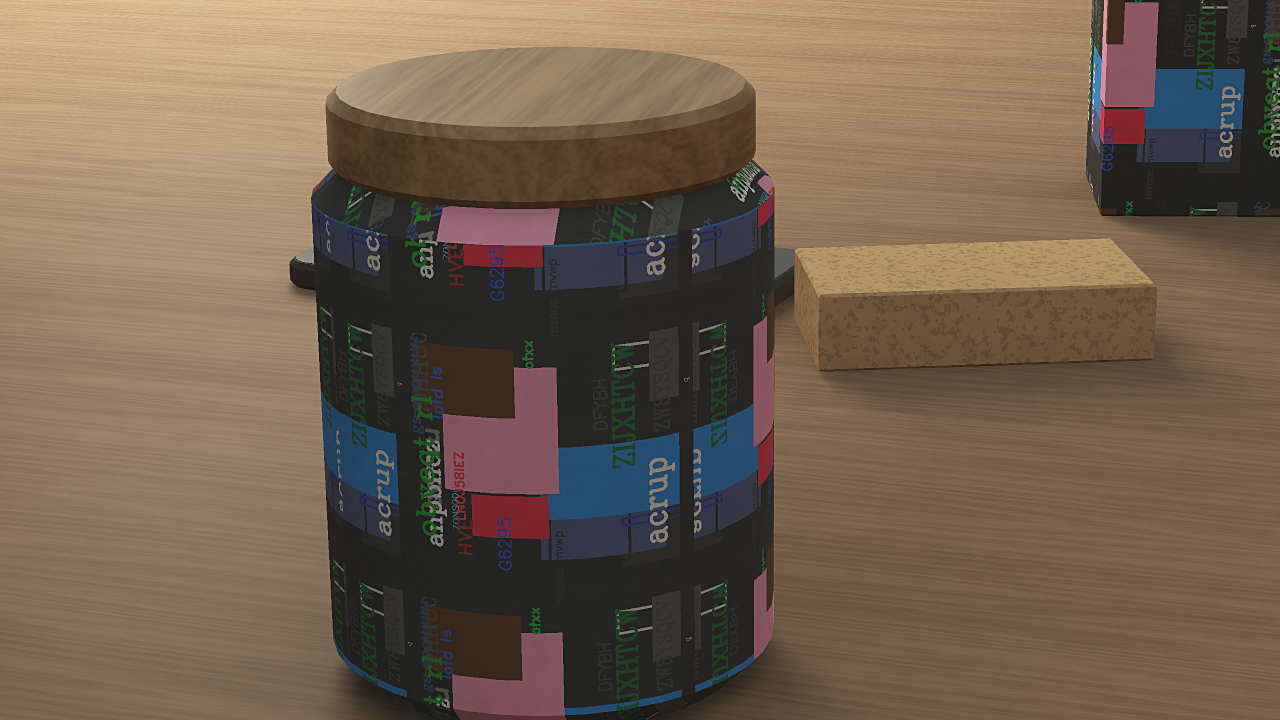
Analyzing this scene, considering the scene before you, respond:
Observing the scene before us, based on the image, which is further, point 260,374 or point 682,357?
point 260,374

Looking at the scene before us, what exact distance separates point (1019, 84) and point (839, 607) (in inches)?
22.24

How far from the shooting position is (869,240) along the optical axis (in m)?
0.849

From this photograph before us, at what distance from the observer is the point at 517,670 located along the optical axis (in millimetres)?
492

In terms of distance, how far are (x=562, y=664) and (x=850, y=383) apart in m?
0.231

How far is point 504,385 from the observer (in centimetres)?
47.6

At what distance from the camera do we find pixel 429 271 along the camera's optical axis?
0.474 meters

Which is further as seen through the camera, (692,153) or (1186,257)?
(1186,257)

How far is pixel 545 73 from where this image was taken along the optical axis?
1.685 feet

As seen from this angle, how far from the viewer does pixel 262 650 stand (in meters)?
0.540

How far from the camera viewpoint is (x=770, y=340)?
0.509 meters

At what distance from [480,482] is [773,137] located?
53.1 cm

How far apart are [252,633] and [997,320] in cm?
25.1

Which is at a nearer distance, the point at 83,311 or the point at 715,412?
the point at 715,412

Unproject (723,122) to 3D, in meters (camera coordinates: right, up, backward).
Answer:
(0.015, 0.043, -0.483)

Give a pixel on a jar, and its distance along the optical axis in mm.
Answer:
(547, 381), 475 mm

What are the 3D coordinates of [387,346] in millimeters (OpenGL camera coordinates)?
(-46, 2, -483)

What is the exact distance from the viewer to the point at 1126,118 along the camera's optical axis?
2.836 feet
